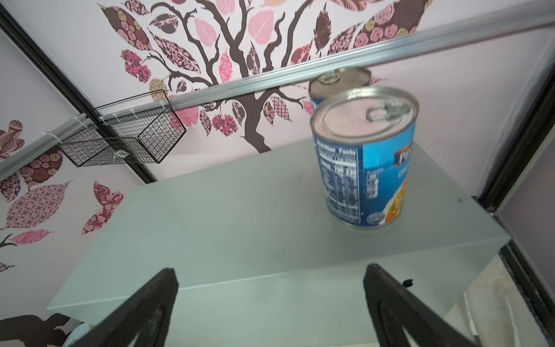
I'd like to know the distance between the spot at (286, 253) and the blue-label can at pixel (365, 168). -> 12.4 centimeters
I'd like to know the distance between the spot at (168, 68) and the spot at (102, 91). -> 29.4 centimeters
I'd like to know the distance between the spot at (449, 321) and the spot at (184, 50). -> 81.3 centimeters
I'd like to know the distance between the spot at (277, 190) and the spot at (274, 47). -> 32.9 centimeters
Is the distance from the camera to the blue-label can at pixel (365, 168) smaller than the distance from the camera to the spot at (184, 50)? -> Yes
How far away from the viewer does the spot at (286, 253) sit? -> 21.8 centimeters
